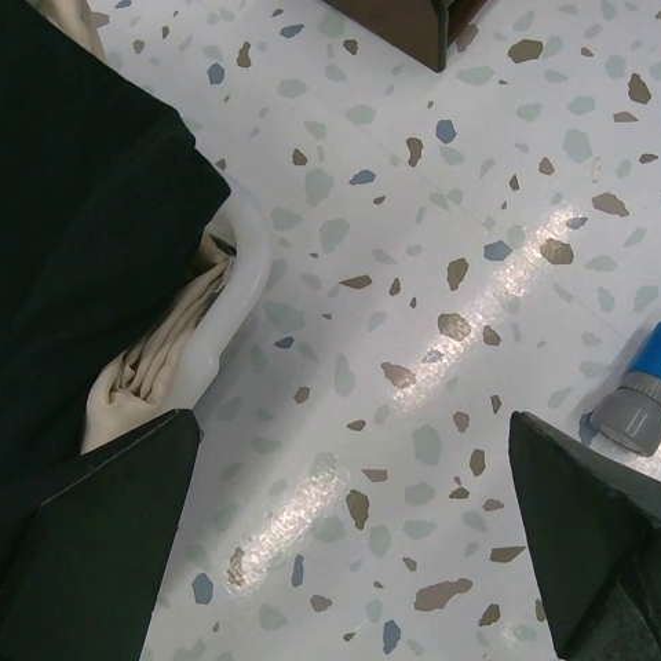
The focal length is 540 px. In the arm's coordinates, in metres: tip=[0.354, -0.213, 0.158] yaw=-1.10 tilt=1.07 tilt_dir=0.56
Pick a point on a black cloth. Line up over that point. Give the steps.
Black cloth: at (76, 198)
Spot straight below the gripper: (406, 438)
Offset right in the image ≈ -0.104 m
Offset up in the image ≈ 0.081 m
Image right, in the arm's axes = (cos(yaw), sin(yaw)) = (cos(-1.10), sin(-1.10)) = (0.454, -0.891)
Image up, in the arm's axes = (-sin(yaw), cos(yaw)) = (0.891, 0.454)
Move = offset right × image right + offset up × image up = -0.104 × (0.454, -0.891) + 0.081 × (0.891, 0.454) = (0.025, 0.129) m
Goal = tip + move = (0.354, -0.213) + (0.025, 0.129) = (0.379, -0.084) m
Length of the move = √(0.025² + 0.129²) = 0.131 m
Lined up already (within 0.02 m)? 0.131 ≥ 0.02, so no
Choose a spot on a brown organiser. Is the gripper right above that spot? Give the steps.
Brown organiser: at (422, 28)
Spot straight below the gripper: (406, 438)
Offset right in the image ≈ 0.015 m
Offset up in the image ≈ 0.230 m
Image right, in the arm's axes = (cos(yaw), sin(yaw)) = (cos(-1.10), sin(-1.10)) = (0.454, -0.891)
Image up, in the arm's axes = (-sin(yaw), cos(yaw)) = (0.891, 0.454)
Move = offset right × image right + offset up × image up = 0.015 × (0.454, -0.891) + 0.230 × (0.891, 0.454) = (0.212, 0.091) m
Goal = tip + move = (0.354, -0.213) + (0.212, 0.091) = (0.566, -0.122) m
Length of the move = √(0.212² + 0.091²) = 0.231 m
Lined up (within 0.02 m)? 0.231 ≥ 0.02, so no
